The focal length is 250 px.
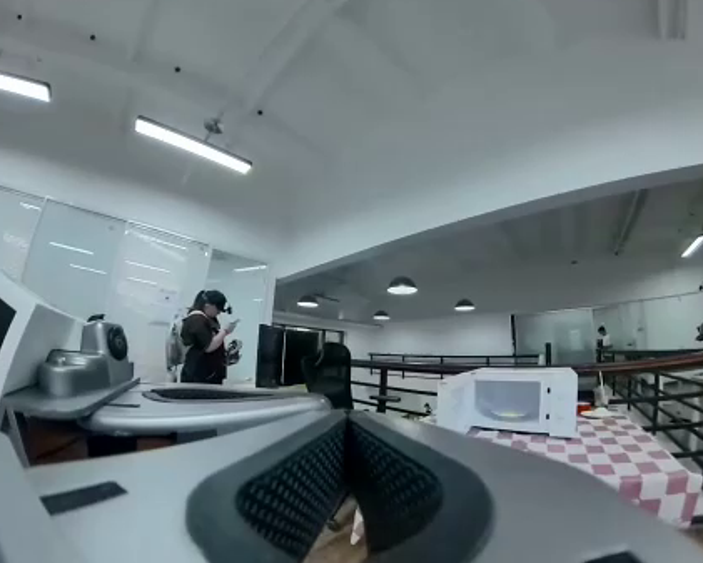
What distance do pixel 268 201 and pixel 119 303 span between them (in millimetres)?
2584

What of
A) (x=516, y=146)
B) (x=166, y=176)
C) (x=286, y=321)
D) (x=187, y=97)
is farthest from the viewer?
(x=286, y=321)

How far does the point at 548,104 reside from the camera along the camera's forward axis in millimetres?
1556

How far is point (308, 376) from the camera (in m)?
1.574

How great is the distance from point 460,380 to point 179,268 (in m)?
3.413

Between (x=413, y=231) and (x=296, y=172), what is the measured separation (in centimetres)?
234.6

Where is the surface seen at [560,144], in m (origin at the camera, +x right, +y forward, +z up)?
(1.585, 1.478, 1.064)

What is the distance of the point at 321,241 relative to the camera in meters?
3.335

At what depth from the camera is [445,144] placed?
7.382 ft

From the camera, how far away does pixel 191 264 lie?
3.039 meters

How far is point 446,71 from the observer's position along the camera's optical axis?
6.870ft

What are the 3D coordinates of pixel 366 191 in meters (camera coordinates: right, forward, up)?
(0.178, 2.922, 1.076)

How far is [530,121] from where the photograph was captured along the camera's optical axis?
65.67 inches

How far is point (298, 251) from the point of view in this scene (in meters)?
3.695

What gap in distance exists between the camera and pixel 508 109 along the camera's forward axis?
1818 millimetres

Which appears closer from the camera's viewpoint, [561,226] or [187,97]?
[187,97]

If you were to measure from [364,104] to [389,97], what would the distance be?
0.982ft

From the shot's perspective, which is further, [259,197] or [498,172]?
[259,197]

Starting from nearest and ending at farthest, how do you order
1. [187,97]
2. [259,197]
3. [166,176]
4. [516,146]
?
[516,146] → [187,97] → [166,176] → [259,197]

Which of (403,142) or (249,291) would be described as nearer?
(403,142)

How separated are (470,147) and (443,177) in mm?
373

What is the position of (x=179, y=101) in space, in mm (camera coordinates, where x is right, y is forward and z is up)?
(-2043, 2325, 2180)

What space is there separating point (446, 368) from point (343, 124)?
2986mm
